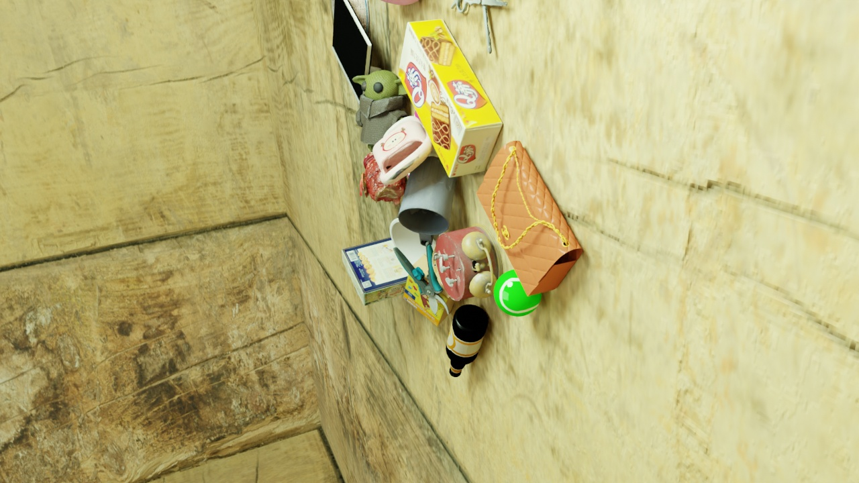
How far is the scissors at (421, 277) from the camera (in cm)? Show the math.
Opposite edges: (394, 247), (437, 312)
True size across the view ≈ 13.4 cm
Size in pixels = √((437 − 394)² + (312 − 247)²) = 78 px
Focal length ≈ 620 px
Distance from the camera = focal length × true size ÷ size in pixels = 620 × 13.4 ÷ 78 = 106.5 cm
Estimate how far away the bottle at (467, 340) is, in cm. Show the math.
Opposite edges: (474, 305), (456, 376)
True size across the view ≈ 13.2 cm
Size in pixels = √((474 − 456)² + (376 − 305)²) = 73 px
Distance from the camera = focal length × true size ÷ size in pixels = 620 × 13.2 ÷ 73 = 112.1 cm
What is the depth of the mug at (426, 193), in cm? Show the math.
Opposite edges: (433, 156), (421, 239)
True size across the view ≈ 14.0 cm
Size in pixels = √((433 − 421)² + (239 − 156)²) = 84 px
Distance from the camera = focal length × true size ÷ size in pixels = 620 × 14.0 ÷ 84 = 103.3 cm
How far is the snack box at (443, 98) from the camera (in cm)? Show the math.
Opposite edges: (408, 22), (485, 170)
True size across the view ≈ 25.3 cm
Size in pixels = √((485 − 408)² + (170 − 22)²) = 167 px
Distance from the camera = focal length × true size ÷ size in pixels = 620 × 25.3 ÷ 167 = 93.9 cm
